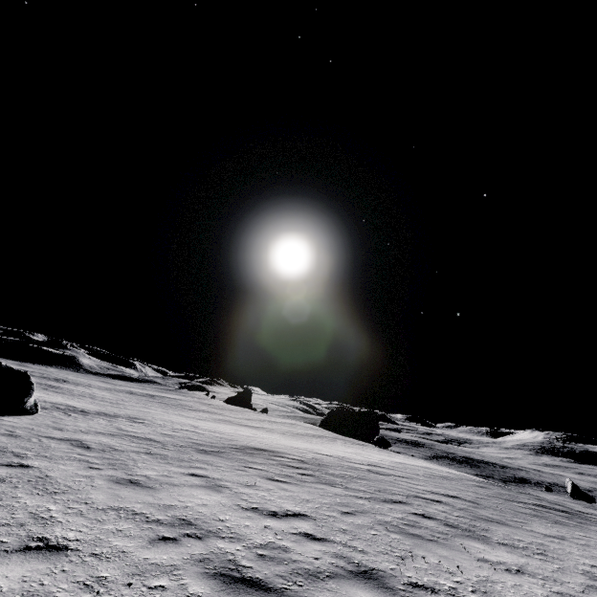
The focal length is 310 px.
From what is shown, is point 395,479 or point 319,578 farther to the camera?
point 395,479

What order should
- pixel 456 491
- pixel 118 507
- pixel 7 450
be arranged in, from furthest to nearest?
pixel 456 491
pixel 7 450
pixel 118 507

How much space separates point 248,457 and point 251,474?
3128 millimetres

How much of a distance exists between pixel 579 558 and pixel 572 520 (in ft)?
24.4

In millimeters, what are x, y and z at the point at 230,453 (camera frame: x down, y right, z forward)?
(6517, -2845, 12630)

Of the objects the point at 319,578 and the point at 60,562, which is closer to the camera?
the point at 60,562

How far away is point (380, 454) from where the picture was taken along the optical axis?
89.6 feet

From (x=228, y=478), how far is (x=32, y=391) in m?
11.7

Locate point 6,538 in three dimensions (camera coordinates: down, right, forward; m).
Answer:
(2.83, -3.41, 3.53)

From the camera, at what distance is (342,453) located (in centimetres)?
1962

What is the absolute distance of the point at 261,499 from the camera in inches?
261

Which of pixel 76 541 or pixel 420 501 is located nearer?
pixel 76 541

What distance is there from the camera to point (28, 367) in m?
76.8

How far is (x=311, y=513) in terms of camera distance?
627 centimetres

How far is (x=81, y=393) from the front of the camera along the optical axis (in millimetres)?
37314

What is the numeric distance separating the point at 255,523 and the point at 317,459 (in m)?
10.4

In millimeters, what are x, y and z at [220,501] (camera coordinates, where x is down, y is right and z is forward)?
(4111, -1560, 6069)

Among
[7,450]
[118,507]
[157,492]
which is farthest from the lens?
[7,450]

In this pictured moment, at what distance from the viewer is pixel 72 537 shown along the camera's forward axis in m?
3.79

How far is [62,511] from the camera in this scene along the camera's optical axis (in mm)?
4477

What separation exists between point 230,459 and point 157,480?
468 centimetres

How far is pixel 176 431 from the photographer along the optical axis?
57.9 feet

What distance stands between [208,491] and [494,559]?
5.66m
